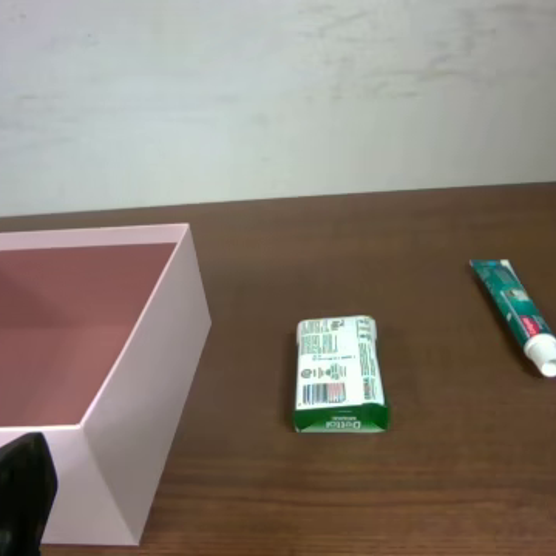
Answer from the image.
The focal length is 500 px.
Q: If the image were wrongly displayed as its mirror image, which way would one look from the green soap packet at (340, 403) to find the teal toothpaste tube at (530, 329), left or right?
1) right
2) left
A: 2
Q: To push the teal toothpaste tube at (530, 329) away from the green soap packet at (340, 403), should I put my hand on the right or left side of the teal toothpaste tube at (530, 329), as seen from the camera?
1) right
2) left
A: 2
